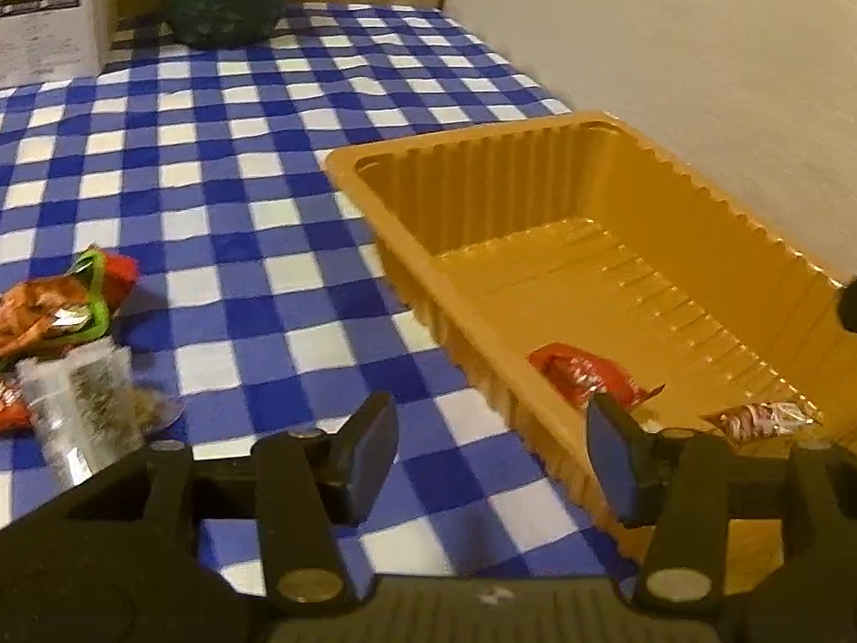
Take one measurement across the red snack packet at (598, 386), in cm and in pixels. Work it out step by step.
Physical size ~ 5.2 cm
Endpoints: (530, 355), (638, 404)
Size in the image = sqrt((638 - 530)**2 + (404 - 355)**2) = 119 px
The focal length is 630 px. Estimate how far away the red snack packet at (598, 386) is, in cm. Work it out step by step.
Depth = focal length * physical size / size in the image = 630 * 5.2 / 119 = 27.5 cm
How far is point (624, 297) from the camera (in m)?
0.363
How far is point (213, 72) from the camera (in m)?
0.487
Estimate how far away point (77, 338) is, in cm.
21.9
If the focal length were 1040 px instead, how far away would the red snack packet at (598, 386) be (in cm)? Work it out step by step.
Depth = focal length * physical size / size in the image = 1040 * 5.2 / 119 = 45.4 cm
